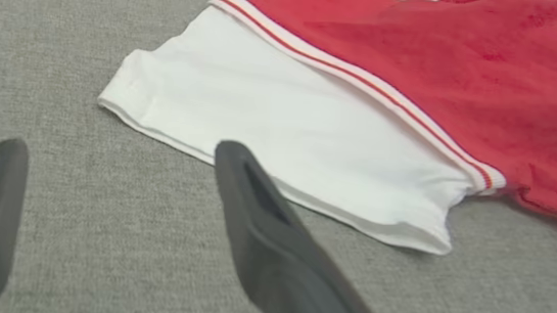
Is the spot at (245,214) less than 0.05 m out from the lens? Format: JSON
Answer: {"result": false}
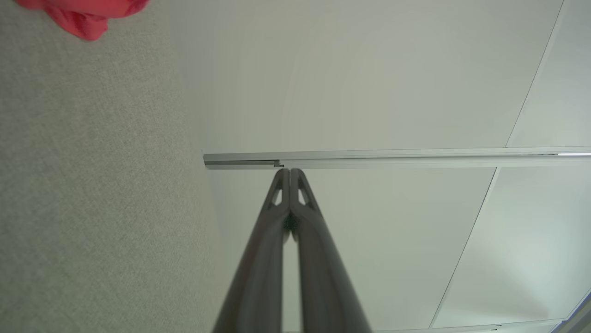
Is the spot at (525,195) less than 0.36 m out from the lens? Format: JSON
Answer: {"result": false}
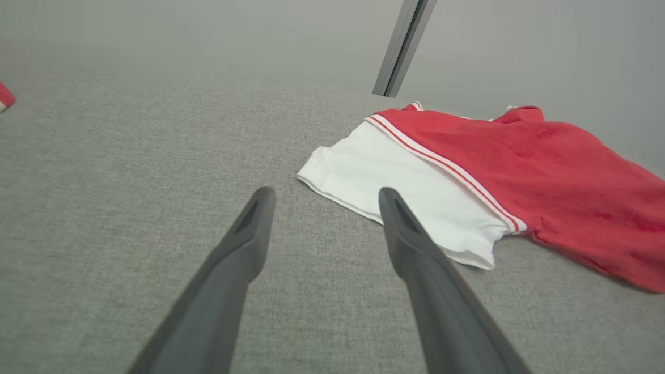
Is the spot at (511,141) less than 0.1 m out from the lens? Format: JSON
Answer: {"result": false}
